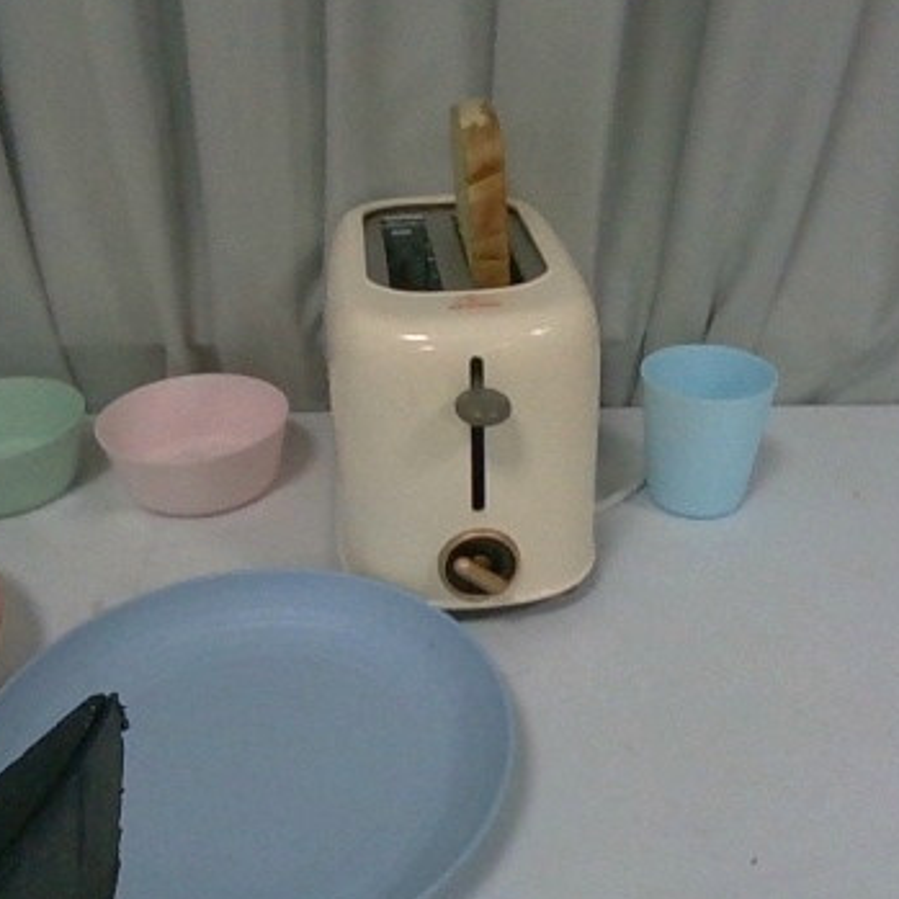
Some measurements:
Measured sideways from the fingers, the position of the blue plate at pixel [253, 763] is 8 centimeters left.
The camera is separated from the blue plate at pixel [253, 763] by 44 centimeters.
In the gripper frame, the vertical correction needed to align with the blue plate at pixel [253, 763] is 26 centimeters down.
